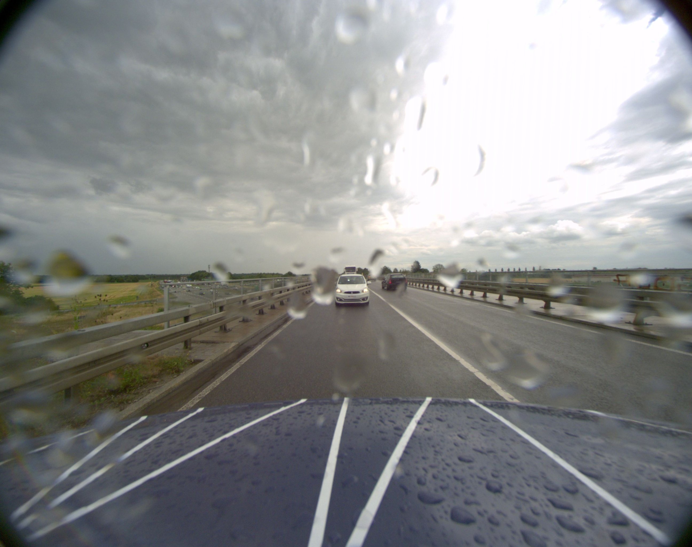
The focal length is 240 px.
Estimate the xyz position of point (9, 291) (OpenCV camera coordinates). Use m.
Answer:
(-81.34, 3.61, 58.47)

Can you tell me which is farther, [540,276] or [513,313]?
[540,276]

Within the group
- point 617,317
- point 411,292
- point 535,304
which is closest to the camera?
point 617,317

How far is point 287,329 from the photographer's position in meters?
7.42

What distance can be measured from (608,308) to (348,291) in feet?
27.1

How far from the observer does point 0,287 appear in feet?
187

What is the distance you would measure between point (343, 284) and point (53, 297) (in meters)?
98.1

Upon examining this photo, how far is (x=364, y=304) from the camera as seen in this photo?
1226 centimetres

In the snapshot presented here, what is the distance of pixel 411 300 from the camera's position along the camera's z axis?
1327 cm

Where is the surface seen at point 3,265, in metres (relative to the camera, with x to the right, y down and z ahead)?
(-82.37, -2.53, 58.24)

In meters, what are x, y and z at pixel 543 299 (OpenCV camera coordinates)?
(6.80, 0.81, 8.40)

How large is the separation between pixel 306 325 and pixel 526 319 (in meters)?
7.09

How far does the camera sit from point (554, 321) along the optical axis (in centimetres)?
723

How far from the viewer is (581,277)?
10.7m

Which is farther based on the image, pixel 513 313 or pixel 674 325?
pixel 513 313

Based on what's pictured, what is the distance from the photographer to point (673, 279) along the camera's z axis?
7.63 m

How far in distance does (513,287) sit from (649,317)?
4.92 m

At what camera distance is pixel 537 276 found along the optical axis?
13200mm

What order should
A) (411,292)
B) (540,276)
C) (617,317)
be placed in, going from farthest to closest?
(411,292) > (540,276) > (617,317)

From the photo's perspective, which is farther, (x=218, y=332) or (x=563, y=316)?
(x=563, y=316)

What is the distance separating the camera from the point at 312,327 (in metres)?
7.72

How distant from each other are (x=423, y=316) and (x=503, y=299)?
200 inches

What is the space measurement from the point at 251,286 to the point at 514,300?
12059 millimetres
